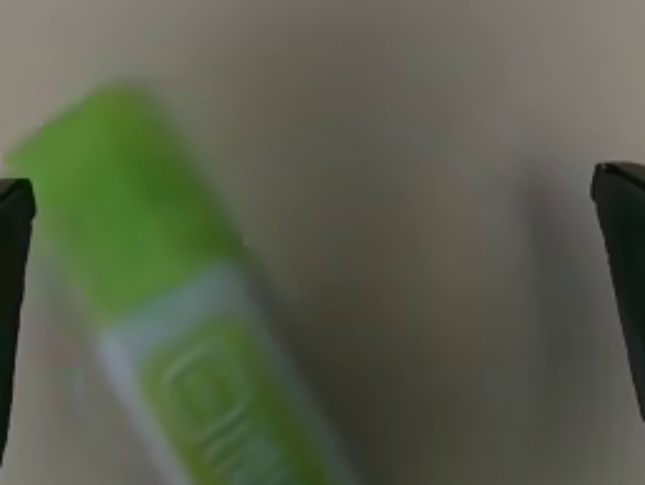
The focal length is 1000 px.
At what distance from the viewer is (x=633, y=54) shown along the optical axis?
0.156 metres

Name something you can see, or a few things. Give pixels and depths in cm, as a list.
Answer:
- highlighter [197,340]: 14.6 cm

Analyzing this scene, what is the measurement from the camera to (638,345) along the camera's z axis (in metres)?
0.114

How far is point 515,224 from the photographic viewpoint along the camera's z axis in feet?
0.512

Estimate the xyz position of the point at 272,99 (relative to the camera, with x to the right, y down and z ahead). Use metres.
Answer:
(-0.008, -0.024, 0.162)

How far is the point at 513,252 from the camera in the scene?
0.511 feet

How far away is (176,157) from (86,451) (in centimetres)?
4.9

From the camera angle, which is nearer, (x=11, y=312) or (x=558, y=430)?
(x=11, y=312)

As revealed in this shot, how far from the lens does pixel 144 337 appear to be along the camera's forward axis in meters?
0.146

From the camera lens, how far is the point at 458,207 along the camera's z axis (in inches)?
6.20

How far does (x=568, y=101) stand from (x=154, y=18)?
0.226ft

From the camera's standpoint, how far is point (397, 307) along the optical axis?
0.157 metres

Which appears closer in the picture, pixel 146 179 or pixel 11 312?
pixel 11 312

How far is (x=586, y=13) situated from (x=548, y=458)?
68 millimetres

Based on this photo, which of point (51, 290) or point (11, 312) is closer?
point (11, 312)

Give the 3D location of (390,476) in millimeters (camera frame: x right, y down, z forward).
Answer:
(10, 35, 155)

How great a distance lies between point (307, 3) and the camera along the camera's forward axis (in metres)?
0.162

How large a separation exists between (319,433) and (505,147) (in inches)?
2.06
